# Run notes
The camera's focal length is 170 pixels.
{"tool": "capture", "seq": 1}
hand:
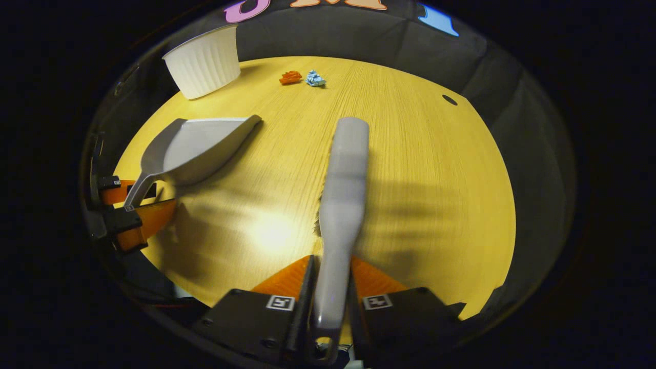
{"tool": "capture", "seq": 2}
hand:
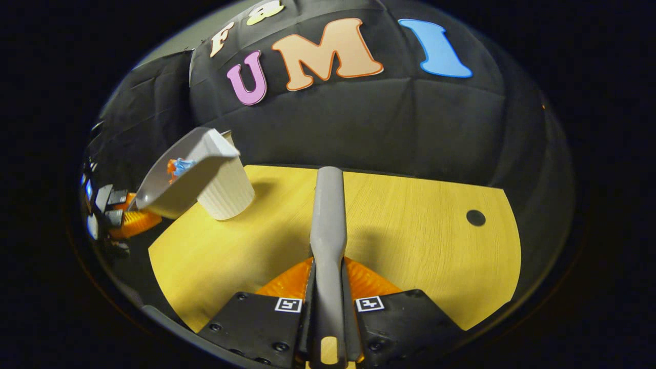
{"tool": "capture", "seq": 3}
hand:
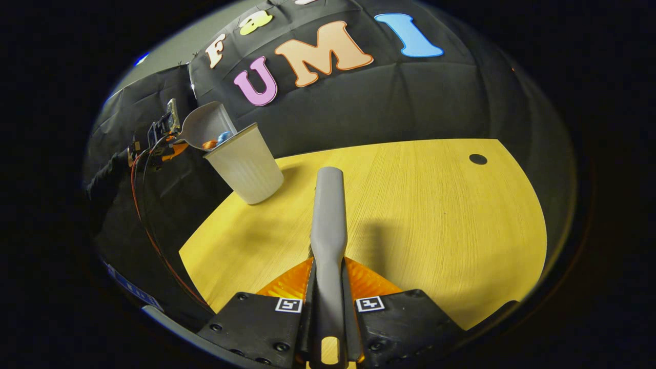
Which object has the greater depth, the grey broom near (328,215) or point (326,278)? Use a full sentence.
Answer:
From the camera's viewpoint, the farther of the grey broom near (328,215) and point (326,278) is the grey broom near (328,215).
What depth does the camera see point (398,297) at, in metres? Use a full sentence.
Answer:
The estimated depth of point (398,297) from the camera is 0.064 m.
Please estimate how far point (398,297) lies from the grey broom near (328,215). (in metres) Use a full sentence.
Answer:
Measured in 3D, the distance from point (398,297) to the grey broom near (328,215) is 0.095 m.
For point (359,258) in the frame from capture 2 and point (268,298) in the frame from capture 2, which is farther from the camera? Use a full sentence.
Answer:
Comparing point (268,298) in the frame from capture 2 and point (359,258) in the frame from capture 2, the more distant object is point (359,258) in the frame from capture 2.
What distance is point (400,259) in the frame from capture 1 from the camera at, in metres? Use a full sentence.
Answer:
The camera is separated from point (400,259) in the frame from capture 1 by 0.170 m.
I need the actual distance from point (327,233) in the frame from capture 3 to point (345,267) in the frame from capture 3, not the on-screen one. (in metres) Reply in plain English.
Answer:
Straight-line distance, point (327,233) in the frame from capture 3 to point (345,267) in the frame from capture 3: 0.034 m.
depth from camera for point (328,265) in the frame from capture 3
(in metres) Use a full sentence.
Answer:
Measured from the camera, point (328,265) in the frame from capture 3 is 0.108 m away.
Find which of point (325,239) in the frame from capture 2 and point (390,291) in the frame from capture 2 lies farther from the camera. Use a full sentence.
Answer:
Of point (325,239) in the frame from capture 2 and point (390,291) in the frame from capture 2, the more remote from the camera is point (325,239) in the frame from capture 2.
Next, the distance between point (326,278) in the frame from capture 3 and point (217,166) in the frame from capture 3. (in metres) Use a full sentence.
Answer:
The 3D distance between point (326,278) in the frame from capture 3 and point (217,166) in the frame from capture 3 comes to 0.426 m.
